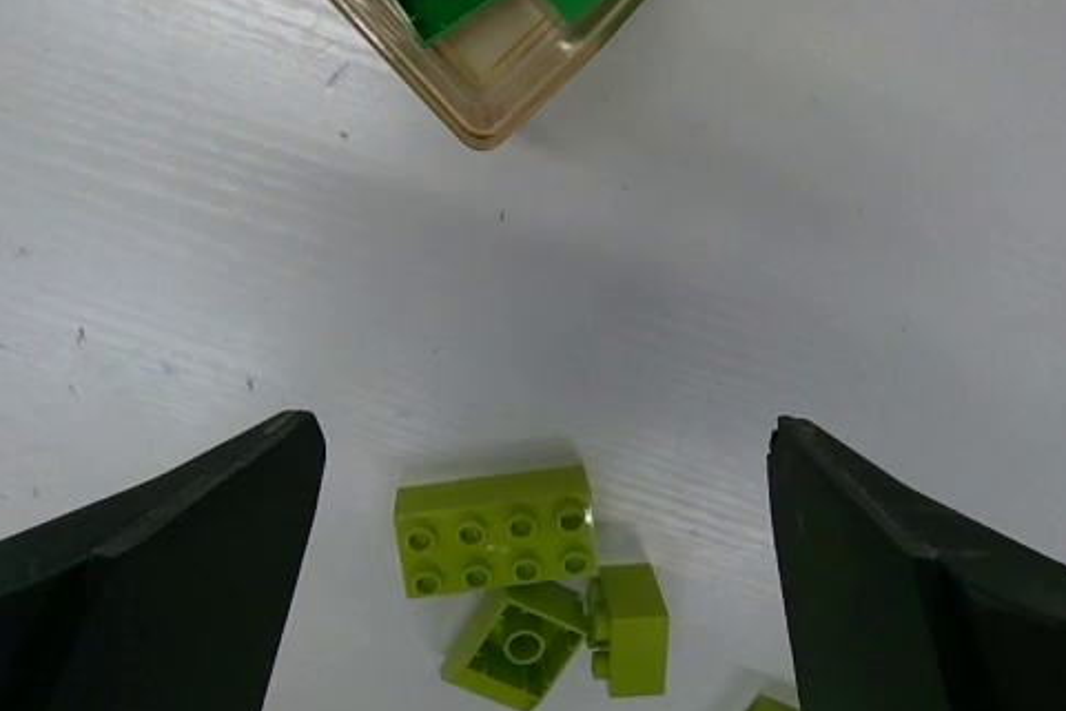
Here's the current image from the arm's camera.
how wide would u say the green brick @ (488,532) is
Measure in inches. Answer in JSON.
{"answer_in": 1.4}
length the green brick @ (488,532) please
Measure in inches. Answer in JSON.
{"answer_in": 2.4}
Find the distance between the green brick @ (488,532) and the camera. Measure in inches. Answer in JSON.
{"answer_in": 10.9}
